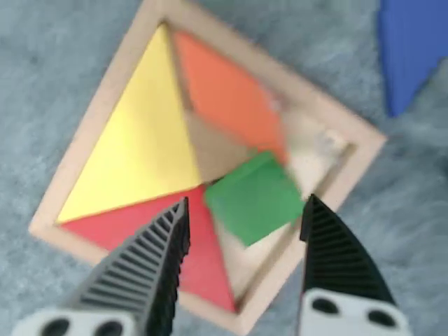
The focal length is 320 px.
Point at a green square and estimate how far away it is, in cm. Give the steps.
Pixel: (253, 196)
Edge pixels: (221, 223), (290, 178)
Span in the image = √((290 − 221)² + (223 − 178)²) = 82 px
Actual span ≈ 3.8 cm
Depth = focal length × actual span ÷ span in the image = 320 × 3.8 ÷ 82 = 14.8 cm
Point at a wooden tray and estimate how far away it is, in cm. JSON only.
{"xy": [96, 122], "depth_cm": 13.7}
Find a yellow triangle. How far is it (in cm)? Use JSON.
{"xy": [136, 139], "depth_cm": 14.0}
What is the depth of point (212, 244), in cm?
15.5
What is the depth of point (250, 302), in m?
0.162
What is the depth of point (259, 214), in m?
0.145
